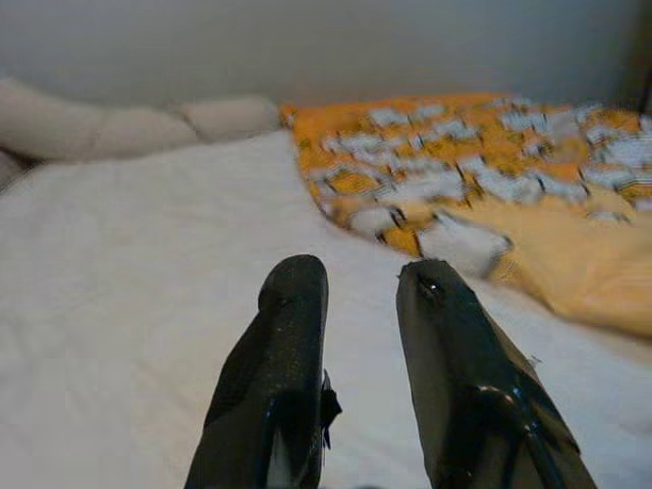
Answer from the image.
Question: Where along the depth axis is pixel (463, 125), counting from the camera? Round it. Reply in plain English.
Answer: Pixel (463, 125) has a depth from the camera of 45 inches.

Question: Are the camera and pixel (622, 385) less than 28 inches apart? Write 1 for yes and 0 for no.
Answer: 1

Question: What is the distance between the camera and pixel (169, 155)? Round it. Reply in plain English.
Answer: Judging by eye, pixel (169, 155) is 42 inches from the camera.

Question: Does pixel (423, 134) appear closer to the camera than pixel (583, 306) in this picture? Write 1 for yes and 0 for no.
Answer: 0

Question: Depth estimate for pixel (346, 251), please. Round it. Reply in plain English.
Answer: The image puts pixel (346, 251) at a depth of 23 inches.

Question: How far is pixel (586, 293) from me, looking through this camera? Round it. Reply in plain English.
Answer: The camera sees pixel (586, 293) at a depth of 17 inches.

Question: Next, the distance between pixel (622, 385) and pixel (423, 134). Round it. Reply in plain English.
Answer: The estimated distance from pixel (423, 134) to pixel (622, 385) is 32 inches.

